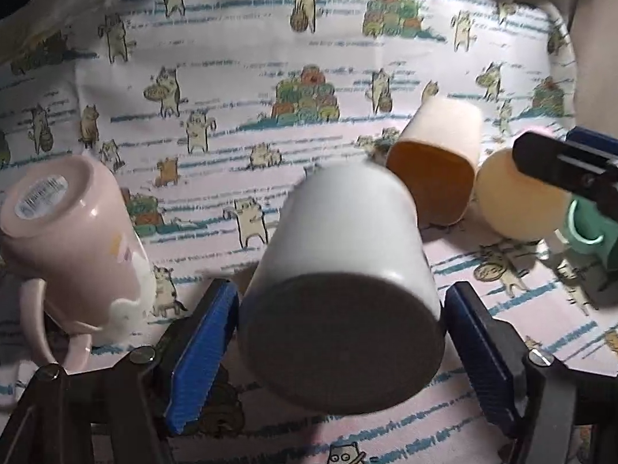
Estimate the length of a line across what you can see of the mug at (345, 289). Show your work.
Physical size ≈ 6.1 cm
Edge pixels: (238, 315), (430, 270)
Size in the image = √((430 - 238)² + (315 - 270)²) = 197 px
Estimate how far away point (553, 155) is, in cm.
12.2
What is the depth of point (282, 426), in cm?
15.4
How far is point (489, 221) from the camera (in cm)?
27.2
